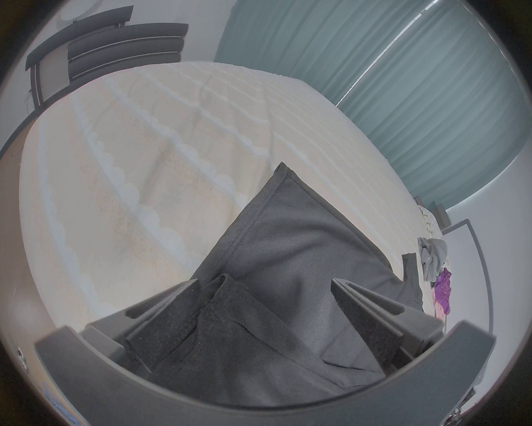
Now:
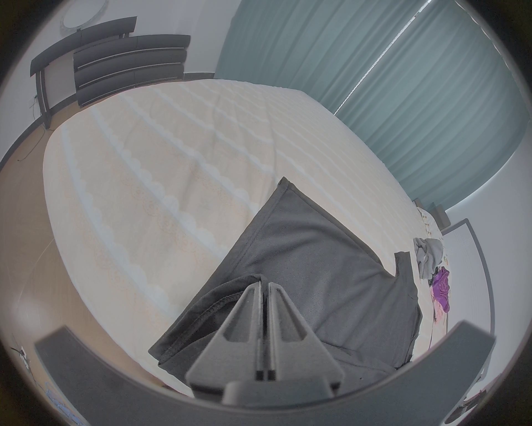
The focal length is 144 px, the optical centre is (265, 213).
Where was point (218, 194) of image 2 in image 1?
[193, 181]
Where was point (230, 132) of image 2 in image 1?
[218, 111]
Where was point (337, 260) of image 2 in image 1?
[346, 267]
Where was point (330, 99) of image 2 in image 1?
[332, 91]
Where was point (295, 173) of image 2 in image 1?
[295, 160]
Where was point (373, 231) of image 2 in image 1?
[382, 230]
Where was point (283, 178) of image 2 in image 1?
[282, 164]
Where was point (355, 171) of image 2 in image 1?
[360, 163]
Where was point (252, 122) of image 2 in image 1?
[245, 102]
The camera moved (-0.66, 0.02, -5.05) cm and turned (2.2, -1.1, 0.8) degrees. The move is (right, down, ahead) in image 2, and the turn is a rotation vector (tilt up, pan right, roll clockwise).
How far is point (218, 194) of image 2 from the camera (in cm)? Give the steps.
Same point in image 1: (193, 181)
Lens distortion: too large to triangulate
Depth by eye ≈ 18.4 cm
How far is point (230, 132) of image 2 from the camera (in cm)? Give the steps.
Same point in image 1: (218, 111)
Lens distortion: too large to triangulate
Depth by eye ≈ 25.8 cm
